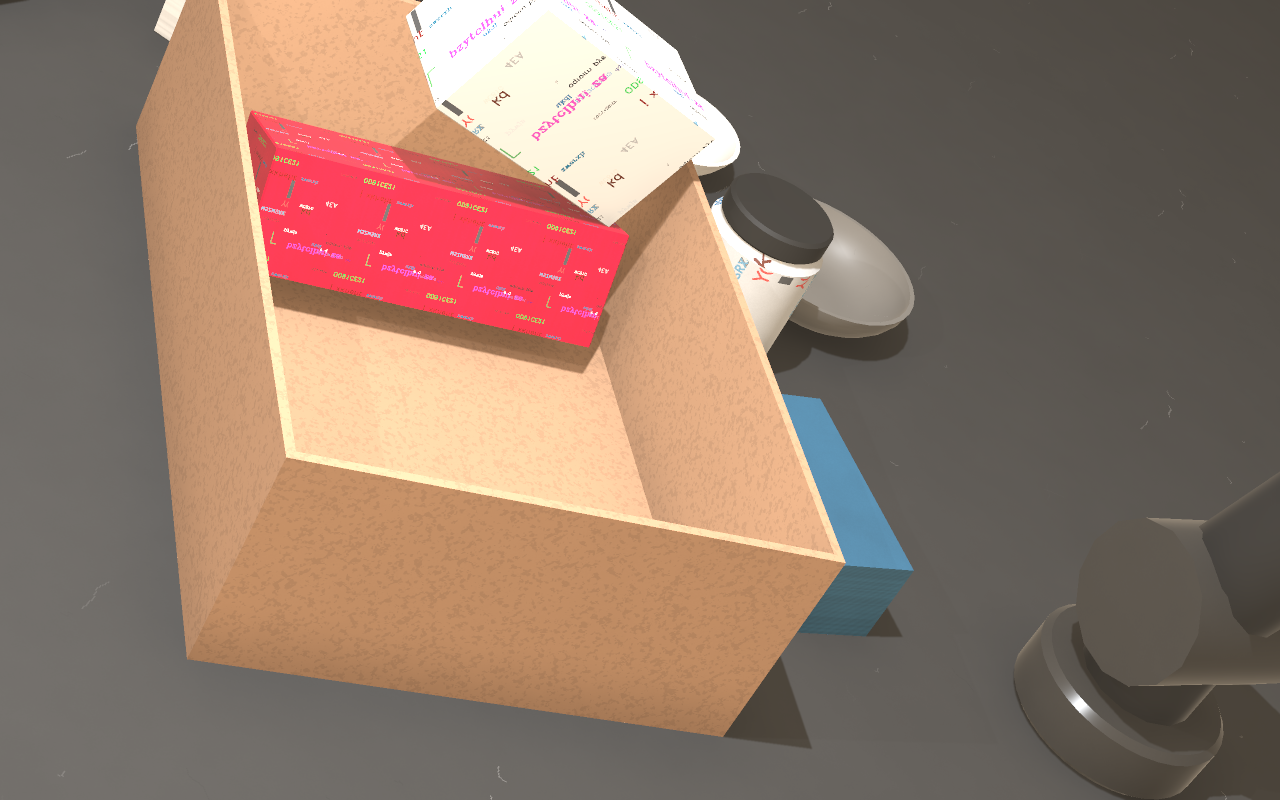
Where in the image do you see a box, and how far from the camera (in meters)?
(429,232), 1.163 meters

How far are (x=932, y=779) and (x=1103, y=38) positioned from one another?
3.314 feet

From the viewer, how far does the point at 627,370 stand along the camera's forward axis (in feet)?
4.040

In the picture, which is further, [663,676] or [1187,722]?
[1187,722]

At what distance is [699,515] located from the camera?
3.703 ft

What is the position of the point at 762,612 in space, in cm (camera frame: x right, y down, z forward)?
(5.4, 9.4, 102.1)

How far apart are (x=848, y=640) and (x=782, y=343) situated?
245 mm

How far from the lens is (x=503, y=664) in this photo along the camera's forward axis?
1.008 metres

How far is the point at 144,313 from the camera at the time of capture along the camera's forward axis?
3.668ft

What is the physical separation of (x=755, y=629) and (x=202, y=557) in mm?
246

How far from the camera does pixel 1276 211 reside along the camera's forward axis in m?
1.852

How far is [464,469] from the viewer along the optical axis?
3.721ft

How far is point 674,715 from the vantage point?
1058 millimetres

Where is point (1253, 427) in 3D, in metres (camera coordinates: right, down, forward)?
(0.414, 0.019, 1.552)

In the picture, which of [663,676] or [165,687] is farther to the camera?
[663,676]

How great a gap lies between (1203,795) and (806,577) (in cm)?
32.8

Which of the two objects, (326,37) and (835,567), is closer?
(835,567)

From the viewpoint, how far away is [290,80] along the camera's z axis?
4.028 feet
